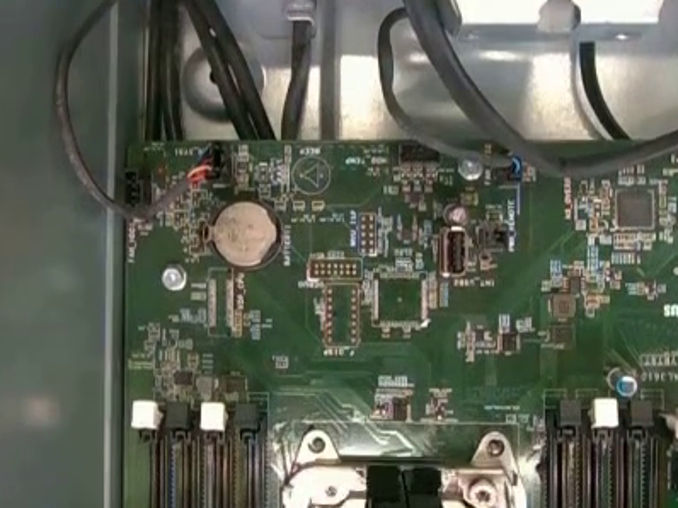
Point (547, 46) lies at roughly 22cm from the camera.
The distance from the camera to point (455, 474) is 21cm.
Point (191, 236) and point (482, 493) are 12cm apart.
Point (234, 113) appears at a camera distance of 23cm.
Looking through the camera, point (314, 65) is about 23cm away.
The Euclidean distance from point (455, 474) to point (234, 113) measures 14cm.
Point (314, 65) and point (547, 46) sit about 8cm from each other.
